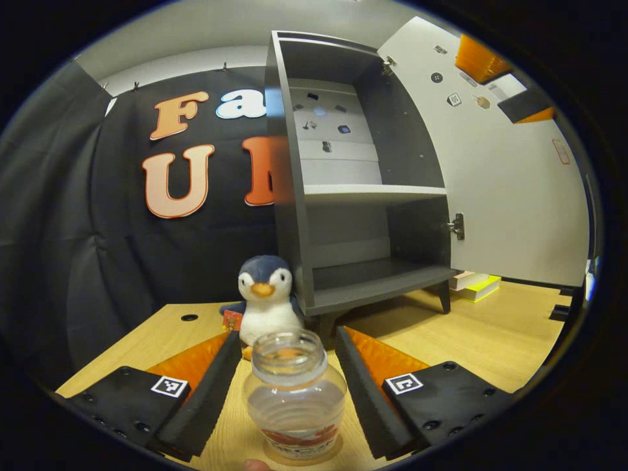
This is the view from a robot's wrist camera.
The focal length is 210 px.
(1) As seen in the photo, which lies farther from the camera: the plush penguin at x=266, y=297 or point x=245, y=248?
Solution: point x=245, y=248
